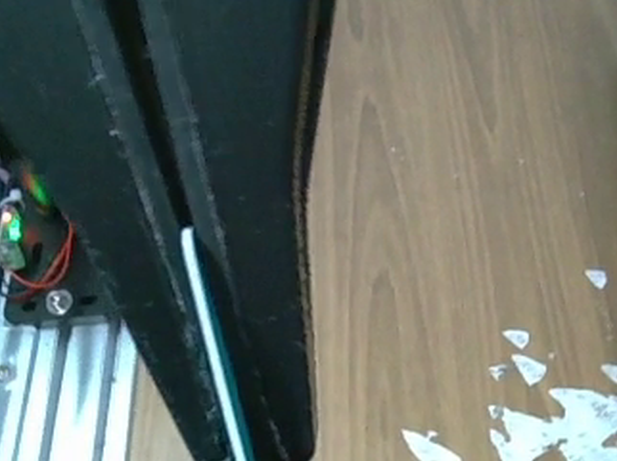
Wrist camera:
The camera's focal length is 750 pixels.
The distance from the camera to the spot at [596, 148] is 16.7 inches.
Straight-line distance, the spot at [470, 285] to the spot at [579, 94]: 5.6 inches.
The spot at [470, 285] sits 15.3 inches from the camera.
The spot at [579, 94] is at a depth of 17.6 inches.
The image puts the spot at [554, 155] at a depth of 16.8 inches.
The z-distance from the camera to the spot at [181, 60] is 2.7 inches.
